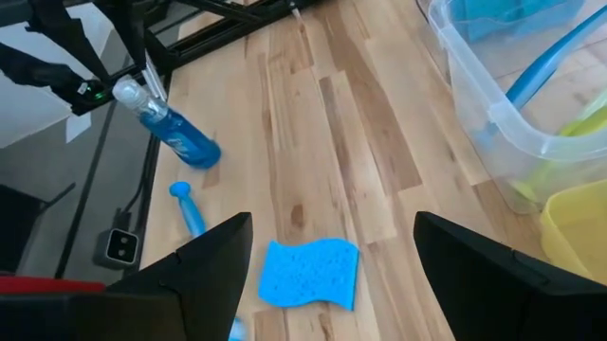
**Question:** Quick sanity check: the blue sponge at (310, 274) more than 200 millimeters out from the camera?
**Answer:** yes

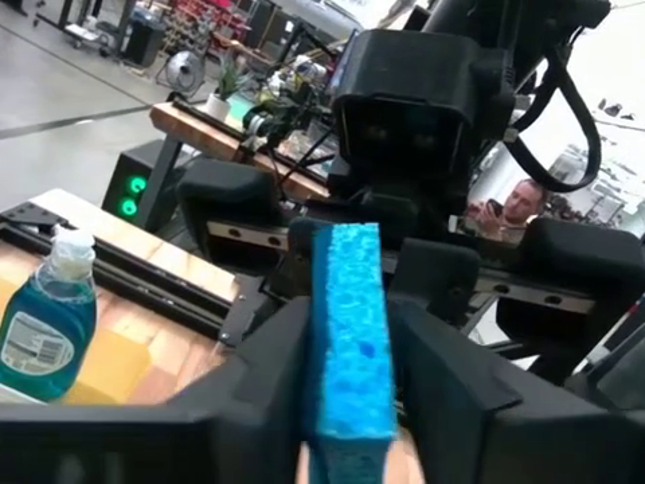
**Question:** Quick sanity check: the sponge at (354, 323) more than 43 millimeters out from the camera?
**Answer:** yes

